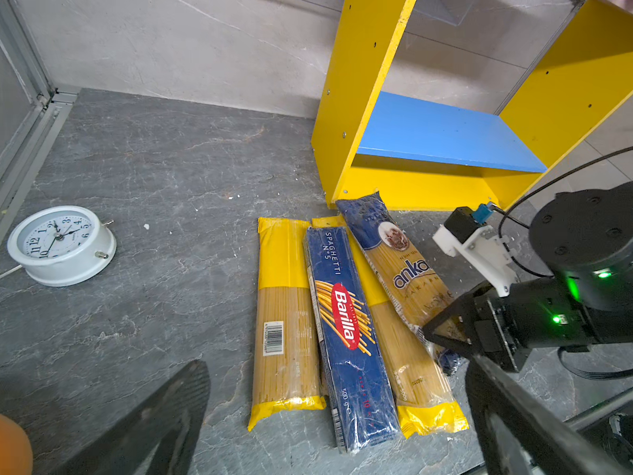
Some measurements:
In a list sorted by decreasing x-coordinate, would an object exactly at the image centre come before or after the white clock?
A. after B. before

B. before

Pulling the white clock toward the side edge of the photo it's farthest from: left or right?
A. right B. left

A. right

